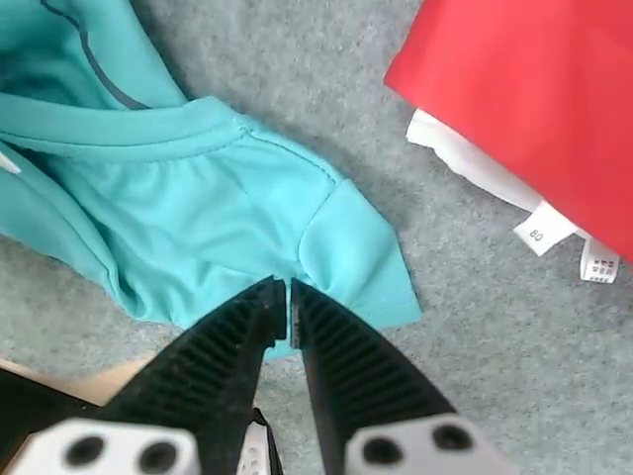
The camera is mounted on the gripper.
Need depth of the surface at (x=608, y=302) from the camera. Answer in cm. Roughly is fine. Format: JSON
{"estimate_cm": 23}
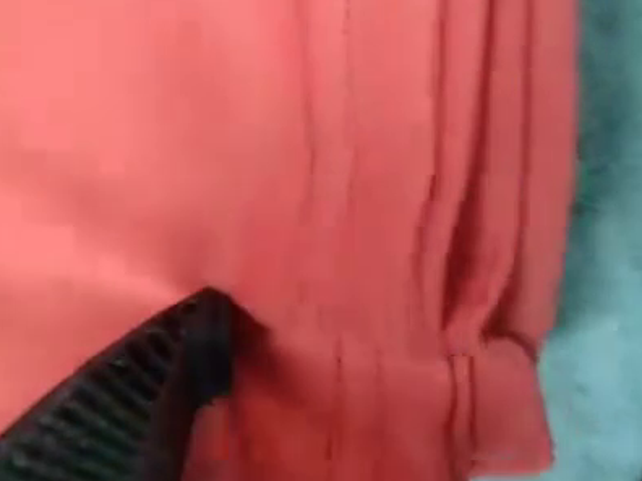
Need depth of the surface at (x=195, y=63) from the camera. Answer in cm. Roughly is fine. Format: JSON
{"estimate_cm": 11}
